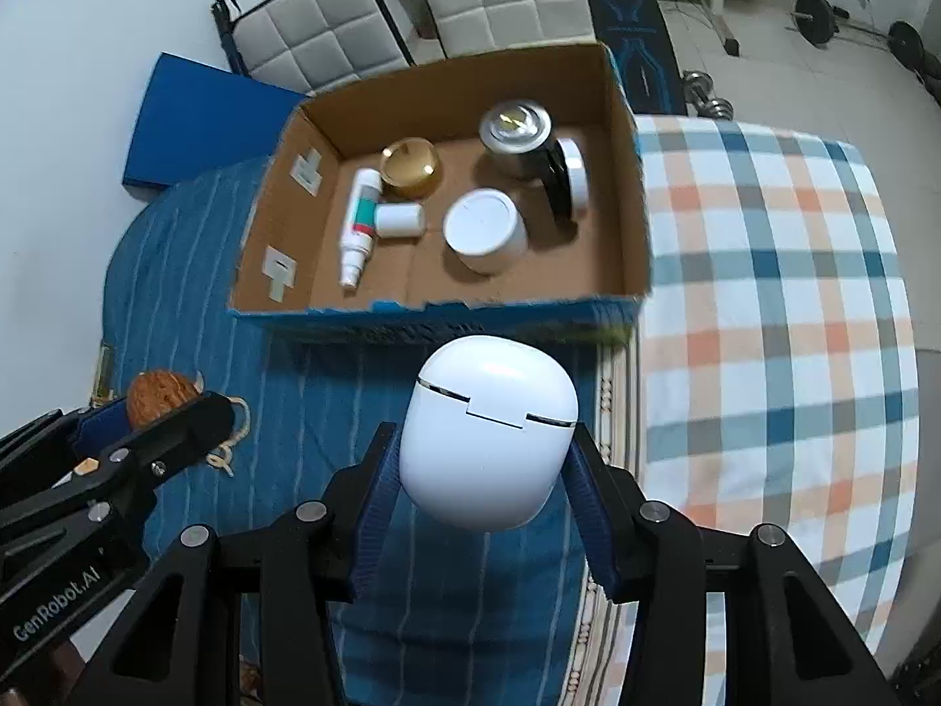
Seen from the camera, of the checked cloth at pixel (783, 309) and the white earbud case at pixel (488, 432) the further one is the checked cloth.
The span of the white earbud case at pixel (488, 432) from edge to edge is 4.4 cm.
